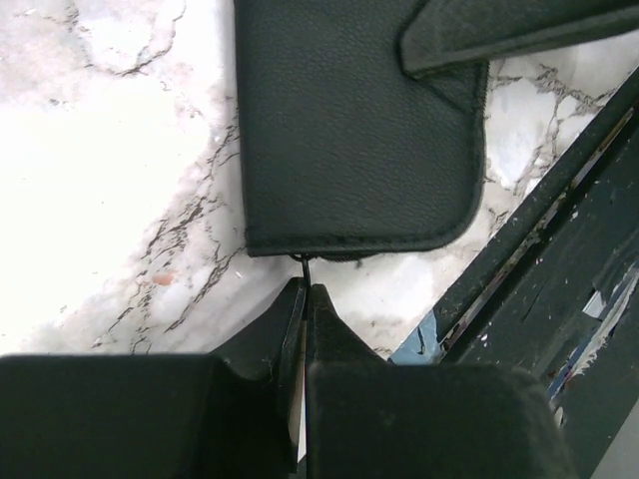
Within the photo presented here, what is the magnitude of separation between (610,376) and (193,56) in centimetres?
27.1

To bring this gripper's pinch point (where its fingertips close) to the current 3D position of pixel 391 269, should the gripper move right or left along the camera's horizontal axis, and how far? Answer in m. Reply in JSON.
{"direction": "right", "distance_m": 0.036}

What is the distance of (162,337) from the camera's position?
0.135 metres

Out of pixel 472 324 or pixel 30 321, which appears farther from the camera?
pixel 472 324

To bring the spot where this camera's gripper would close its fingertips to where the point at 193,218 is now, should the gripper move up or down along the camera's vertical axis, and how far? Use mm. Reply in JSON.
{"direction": "up", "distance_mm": 28}

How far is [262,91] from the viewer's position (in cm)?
13.1

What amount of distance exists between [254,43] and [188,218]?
63 mm

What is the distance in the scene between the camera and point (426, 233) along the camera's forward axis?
14.3 centimetres

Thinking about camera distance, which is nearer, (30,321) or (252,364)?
(252,364)

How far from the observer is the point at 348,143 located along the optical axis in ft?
0.447

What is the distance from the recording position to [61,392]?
0.107ft

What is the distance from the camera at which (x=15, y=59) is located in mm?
115

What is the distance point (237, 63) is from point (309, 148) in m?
0.039

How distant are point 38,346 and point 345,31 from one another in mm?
144

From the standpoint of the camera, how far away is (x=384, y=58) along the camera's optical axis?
0.448ft

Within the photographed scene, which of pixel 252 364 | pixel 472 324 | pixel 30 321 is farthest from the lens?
pixel 472 324

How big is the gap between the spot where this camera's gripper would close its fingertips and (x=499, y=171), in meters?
0.115

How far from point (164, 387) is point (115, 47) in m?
0.131

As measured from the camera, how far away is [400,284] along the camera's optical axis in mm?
171

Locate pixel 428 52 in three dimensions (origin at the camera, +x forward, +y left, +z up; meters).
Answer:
(0.132, -0.036, 0.065)

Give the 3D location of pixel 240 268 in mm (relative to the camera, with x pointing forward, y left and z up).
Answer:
(144, 30, -9)

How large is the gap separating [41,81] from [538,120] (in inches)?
8.35

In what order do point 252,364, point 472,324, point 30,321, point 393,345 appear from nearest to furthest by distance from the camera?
point 252,364 → point 30,321 → point 393,345 → point 472,324

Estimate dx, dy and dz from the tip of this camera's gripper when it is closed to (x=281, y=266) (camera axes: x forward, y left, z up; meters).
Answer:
(0.001, 0.009, 0.010)

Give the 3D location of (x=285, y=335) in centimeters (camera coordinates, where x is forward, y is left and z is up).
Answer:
(9.2, 0.9, -2.1)

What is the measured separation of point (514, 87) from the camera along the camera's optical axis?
191mm
